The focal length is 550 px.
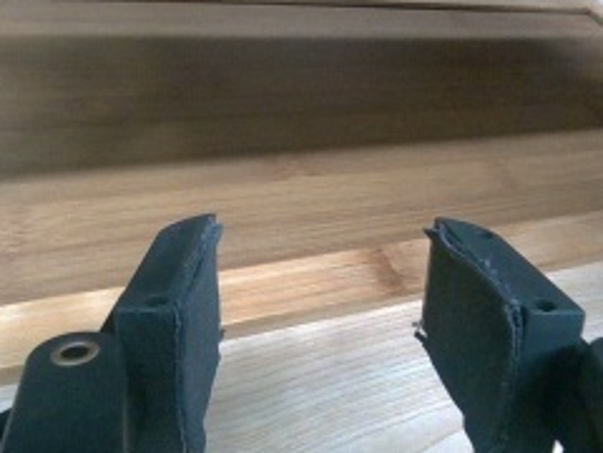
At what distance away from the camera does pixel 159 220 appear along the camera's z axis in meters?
0.193

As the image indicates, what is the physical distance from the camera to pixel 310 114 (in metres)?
0.258

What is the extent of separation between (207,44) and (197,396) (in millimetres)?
232

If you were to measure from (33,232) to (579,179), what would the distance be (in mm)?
245

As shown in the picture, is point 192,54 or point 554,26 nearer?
point 192,54

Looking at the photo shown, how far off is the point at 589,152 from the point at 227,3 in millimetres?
214

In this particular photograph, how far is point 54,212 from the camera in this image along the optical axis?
0.184 meters

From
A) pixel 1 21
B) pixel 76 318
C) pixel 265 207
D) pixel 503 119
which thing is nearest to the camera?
pixel 76 318

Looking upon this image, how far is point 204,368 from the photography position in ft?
0.296

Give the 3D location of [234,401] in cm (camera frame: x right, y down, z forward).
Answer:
(-2.0, 5.2, 15.8)

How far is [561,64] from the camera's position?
0.357 meters

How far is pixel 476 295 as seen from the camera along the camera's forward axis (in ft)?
0.284

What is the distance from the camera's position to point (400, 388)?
17.4 centimetres

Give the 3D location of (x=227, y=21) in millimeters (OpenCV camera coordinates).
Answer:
(-41, -112, 301)

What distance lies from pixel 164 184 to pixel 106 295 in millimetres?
58

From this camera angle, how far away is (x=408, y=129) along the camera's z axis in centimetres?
26.9

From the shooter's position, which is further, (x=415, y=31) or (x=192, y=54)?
(x=415, y=31)

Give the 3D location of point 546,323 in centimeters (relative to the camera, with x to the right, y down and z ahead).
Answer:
(3.3, 1.3, 7.5)

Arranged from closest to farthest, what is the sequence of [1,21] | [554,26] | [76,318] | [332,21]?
[76,318], [1,21], [332,21], [554,26]

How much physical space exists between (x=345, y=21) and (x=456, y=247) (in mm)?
269

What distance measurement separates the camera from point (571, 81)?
344mm

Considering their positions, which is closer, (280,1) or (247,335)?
(247,335)
